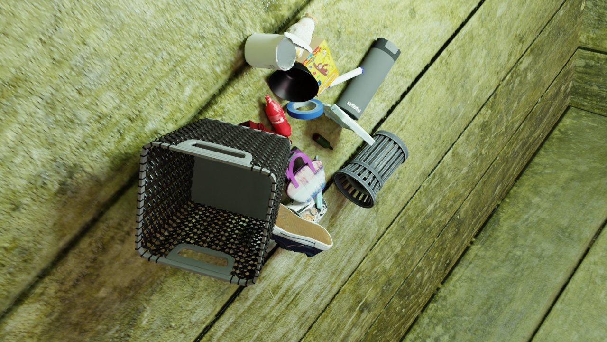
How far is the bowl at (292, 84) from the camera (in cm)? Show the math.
Opposite edges: (267, 81), (317, 81)
Physical size across the view ≈ 12.5 cm
Size in pixels = 317 − 267 = 50 px
Focal length ≈ 440 px
Distance from the camera = focal length × physical size ÷ size in pixels = 440 × 12.5 ÷ 50 = 110.0 cm
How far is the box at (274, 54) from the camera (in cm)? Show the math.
Opposite edges: (244, 48), (297, 54)
Physical size across the view ≈ 11.7 cm
Size in pixels = √((297 − 244)² + (54 − 48)²) = 53 px
Distance from the camera = focal length × physical size ÷ size in pixels = 440 × 11.7 ÷ 53 = 97.1 cm
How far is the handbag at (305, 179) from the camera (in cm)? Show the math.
Opposite edges: (300, 150), (300, 203)
Physical size across the view ≈ 15.0 cm
Size in pixels = 203 − 150 = 53 px
Distance from the camera = focal length × physical size ÷ size in pixels = 440 × 15.0 ÷ 53 = 124.5 cm
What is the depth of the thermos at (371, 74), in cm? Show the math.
Opposite edges: (390, 41), (346, 112)
Physical size across the view ≈ 24.8 cm
Size in pixels = √((390 − 346)² + (112 − 41)²) = 84 px
Distance from the camera = focal length × physical size ÷ size in pixels = 440 × 24.8 ÷ 84 = 129.9 cm
